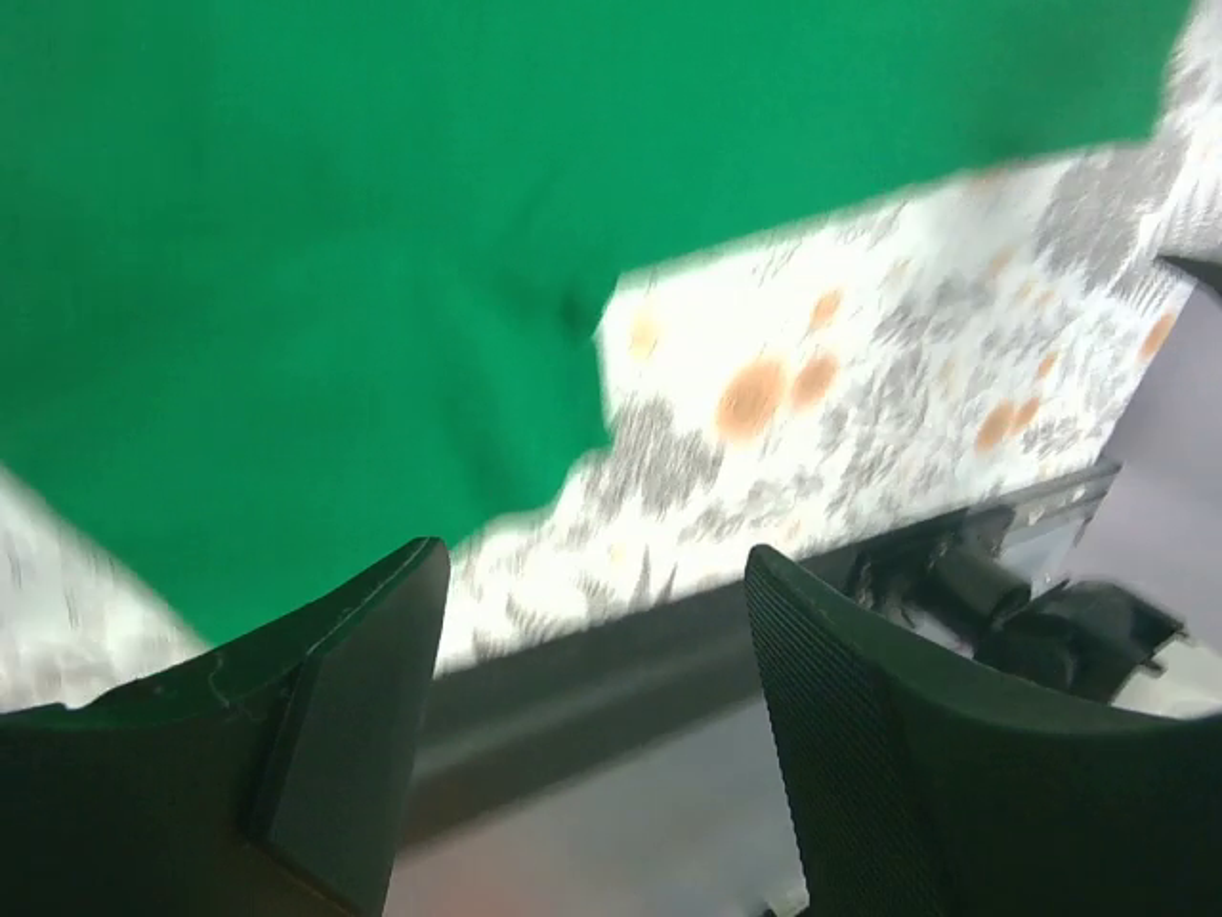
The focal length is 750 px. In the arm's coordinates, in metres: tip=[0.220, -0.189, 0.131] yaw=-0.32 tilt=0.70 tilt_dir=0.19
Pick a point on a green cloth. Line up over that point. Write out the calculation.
Green cloth: at (319, 239)
Going straight down, the gripper lands at: (374, 367)
Gap right in the image ≈ -0.009 m
Gap up in the image ≈ 0.041 m
Image right, in the arm's axes = (cos(yaw), sin(yaw)) = (cos(-0.32), sin(-0.32)) = (0.949, -0.315)
Image up, in the arm's axes = (-sin(yaw), cos(yaw)) = (0.315, 0.949)
Move = gap right * image right + gap up * image up = -0.009 * (0.949, -0.315) + 0.041 * (0.315, 0.949) = (0.004, 0.042) m
Goal = tip + move = (0.220, -0.189) + (0.004, 0.042) = (0.224, -0.147) m
Distance to move = sqrt(0.004^2 + 0.042^2) = 0.042 m
Lined up before moving (within 0.02 m)? 0.042 >= 0.02, so no
